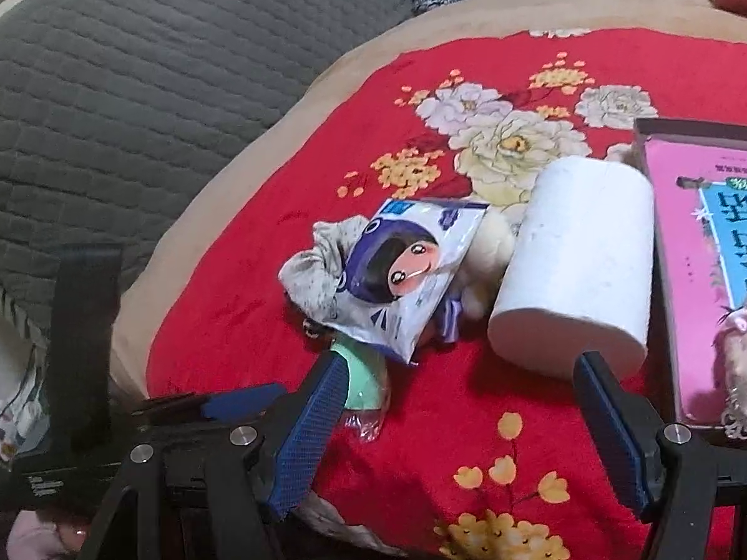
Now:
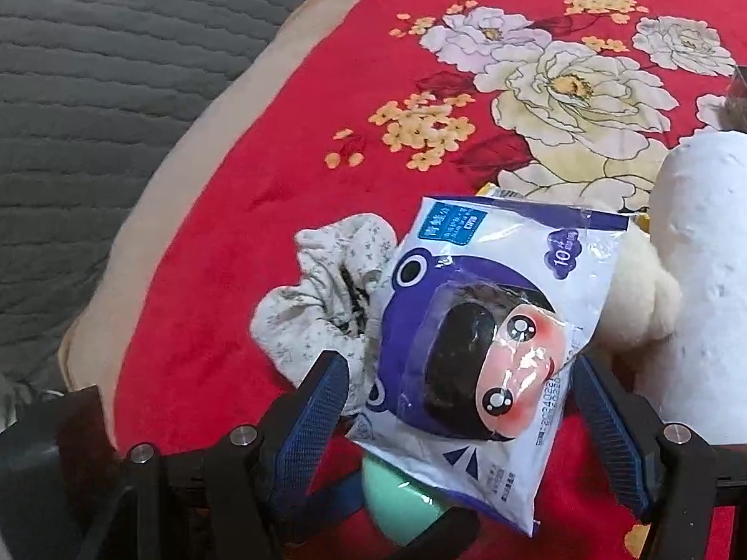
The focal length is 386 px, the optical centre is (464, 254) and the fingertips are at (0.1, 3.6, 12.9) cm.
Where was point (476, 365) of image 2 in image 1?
[391, 262]
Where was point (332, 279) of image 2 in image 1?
[331, 248]
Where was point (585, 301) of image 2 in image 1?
[456, 242]
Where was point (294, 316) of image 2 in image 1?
[306, 268]
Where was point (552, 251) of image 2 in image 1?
[443, 218]
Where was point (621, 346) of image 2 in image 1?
[483, 276]
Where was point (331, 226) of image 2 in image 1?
[335, 223]
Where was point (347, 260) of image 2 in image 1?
[342, 238]
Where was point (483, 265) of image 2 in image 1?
[407, 224]
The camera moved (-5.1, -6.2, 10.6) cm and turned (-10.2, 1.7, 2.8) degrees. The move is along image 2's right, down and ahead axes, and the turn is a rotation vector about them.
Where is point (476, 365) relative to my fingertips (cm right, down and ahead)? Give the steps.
Same point in image 1: (391, 262)
Lens distortion: small
Without the rotation = (391, 262) rotated by (10.2, -1.7, -2.8) degrees = (377, 197)
Parallax in y = 197 − 365 = -168 px
Pixels from centre = 197 − 254 = -57 px
Depth = (focal length × move down − pixels from centre × move ahead) / parallax = (386 × (-6.2) − (-57) × 10.6) / (-168) = (-2393.2 − (-604.2)) / (-168) = -1789 / (-168) = 10.6 cm
Right of the camera = (x − centre x) × depth / focal length = (476 − 464) × 10.6 / 386 = 0.3 cm
Down from the camera = (y − centre y) × depth / focal length = (365 − 254) × 10.6 / 386 = 3.0 cm
From the fingertips = (right, down, depth) − fingertips = (0.3, 3.0, 10.6) − (0.1, 3.6, 12.9) = (0.2, -0.6, -2.3) cm
If I closed now, would that point be between the fingertips? maybe
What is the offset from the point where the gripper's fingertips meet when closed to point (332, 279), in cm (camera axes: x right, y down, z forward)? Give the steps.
Same point in image 1: (331, 248)
Lens distortion: small
Without the rotation = (331, 248) rotated by (10.2, -1.7, -2.8) degrees = (314, 185)
Parallax in y = 185 − 279 = -94 px
Pixels from centre = 185 − 254 = -69 px
Depth = (focal length × move down − pixels from centre × move ahead) / parallax = (386 × (-6.2) − (-69) × 10.6) / (-94) = (-2393.2 − (-731.4)) / (-94) = -1661.8 / (-94) = 17.7 cm
Right of the camera ≈ -6.3 cm
Down from the camera ≈ 1.2 cm
From the fingertips = (right, down, depth) − fingertips = (-6.3, 1.2, 17.7) − (0.1, 3.6, 12.9) = (-6.4, -2.4, 4.8) cm
If I closed now, would that point be between the fingertips? no
